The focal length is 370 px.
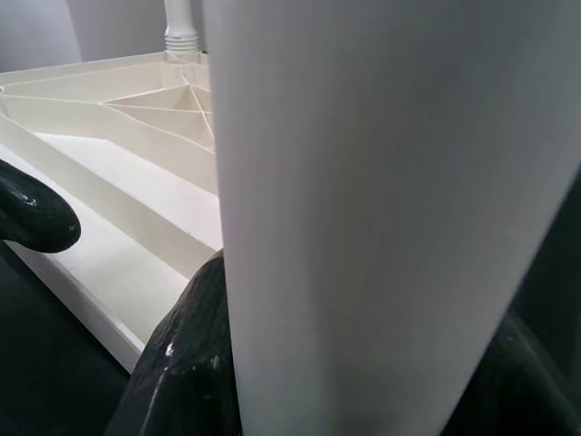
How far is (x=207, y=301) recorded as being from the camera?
0.207 ft

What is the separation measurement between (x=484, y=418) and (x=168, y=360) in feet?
0.159

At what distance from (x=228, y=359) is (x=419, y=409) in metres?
0.030

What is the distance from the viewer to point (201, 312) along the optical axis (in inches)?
2.41

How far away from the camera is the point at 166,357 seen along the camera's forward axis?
56 millimetres

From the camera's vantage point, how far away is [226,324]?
0.199 feet

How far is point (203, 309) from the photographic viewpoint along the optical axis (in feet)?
0.203

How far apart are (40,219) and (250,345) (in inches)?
3.89

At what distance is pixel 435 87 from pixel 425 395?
0.142ft

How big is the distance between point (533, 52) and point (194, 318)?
0.189 ft

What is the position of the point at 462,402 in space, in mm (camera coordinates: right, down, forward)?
(27, 29, 59)

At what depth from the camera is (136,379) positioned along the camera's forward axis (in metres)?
0.055

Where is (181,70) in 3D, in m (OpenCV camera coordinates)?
(-0.119, -0.161, 0.406)

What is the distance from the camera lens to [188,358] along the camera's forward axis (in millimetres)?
56

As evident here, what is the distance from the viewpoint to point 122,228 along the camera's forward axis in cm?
22.4

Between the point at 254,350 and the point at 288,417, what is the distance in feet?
0.041

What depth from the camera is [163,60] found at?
1.353 ft

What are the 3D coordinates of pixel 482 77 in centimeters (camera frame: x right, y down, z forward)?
(2.2, -1.6, 4.2)
